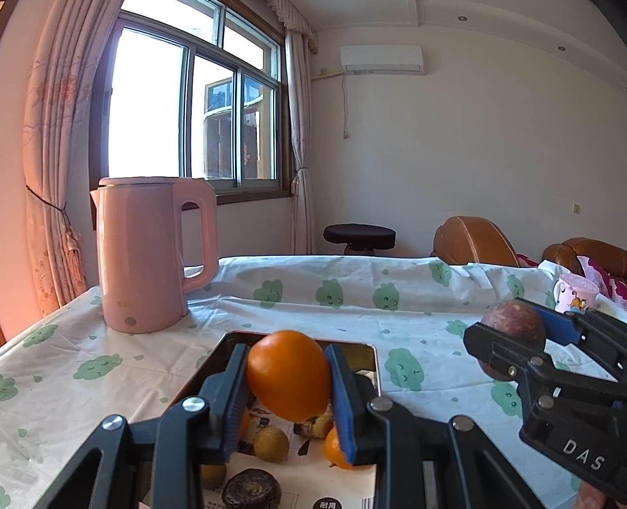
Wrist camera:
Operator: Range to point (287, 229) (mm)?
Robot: About 2409 mm.
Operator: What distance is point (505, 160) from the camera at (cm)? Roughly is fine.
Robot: I'd say 201 cm.
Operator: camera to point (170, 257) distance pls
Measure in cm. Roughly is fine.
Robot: 34 cm.
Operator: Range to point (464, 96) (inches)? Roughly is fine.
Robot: The depth is 79 in.
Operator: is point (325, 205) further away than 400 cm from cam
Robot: no
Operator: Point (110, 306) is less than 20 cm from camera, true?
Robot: no
